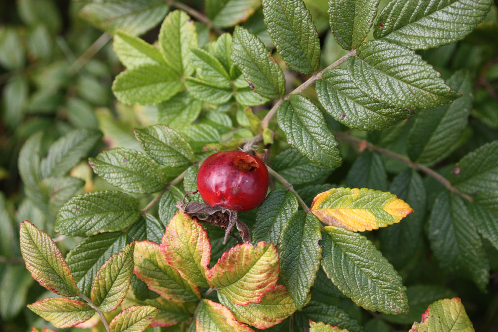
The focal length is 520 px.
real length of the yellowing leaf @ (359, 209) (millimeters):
35
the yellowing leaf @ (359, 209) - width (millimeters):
14
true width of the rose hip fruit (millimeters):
24
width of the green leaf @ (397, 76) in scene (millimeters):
19
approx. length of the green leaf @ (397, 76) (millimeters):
37
